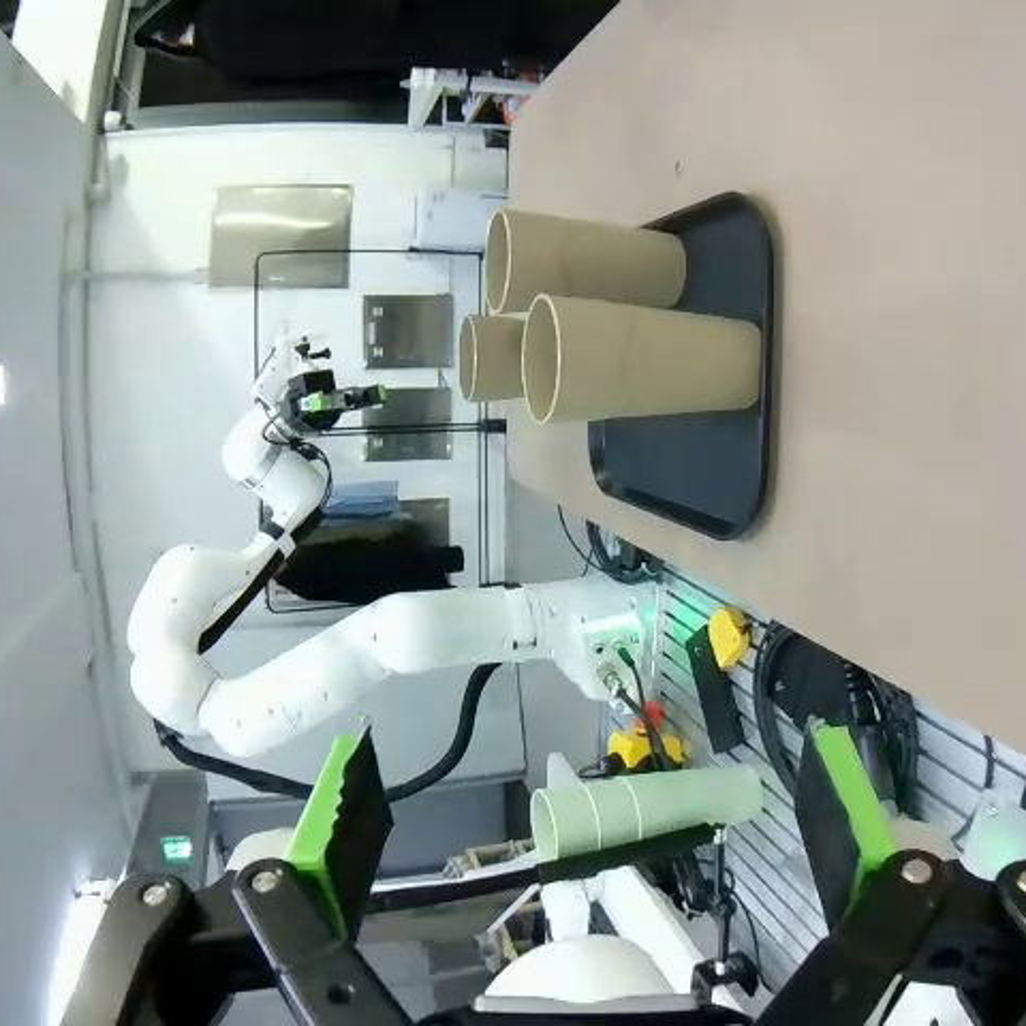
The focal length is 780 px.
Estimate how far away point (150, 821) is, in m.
4.10
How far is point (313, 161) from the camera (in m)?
3.87
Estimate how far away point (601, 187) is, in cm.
79.6
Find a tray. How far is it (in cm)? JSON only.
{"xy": [691, 469], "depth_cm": 64.5}
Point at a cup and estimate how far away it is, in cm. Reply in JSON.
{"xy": [539, 255], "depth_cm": 57.1}
